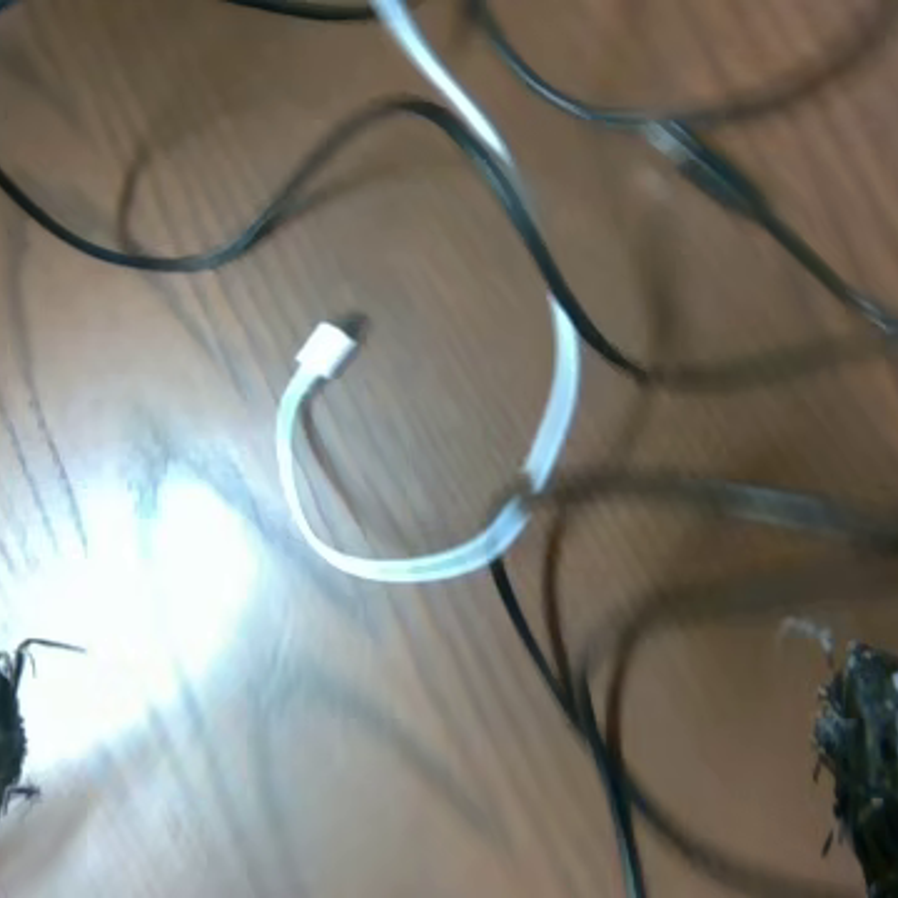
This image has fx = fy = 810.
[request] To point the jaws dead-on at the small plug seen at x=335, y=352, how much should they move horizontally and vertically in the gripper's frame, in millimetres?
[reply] Shift 25 mm left and 21 mm down.
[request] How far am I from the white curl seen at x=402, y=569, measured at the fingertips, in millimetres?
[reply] 192 mm.
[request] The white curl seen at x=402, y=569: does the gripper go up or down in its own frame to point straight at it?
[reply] Move down.
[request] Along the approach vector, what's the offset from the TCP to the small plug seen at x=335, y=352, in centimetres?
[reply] 21 cm in the pointing direction.
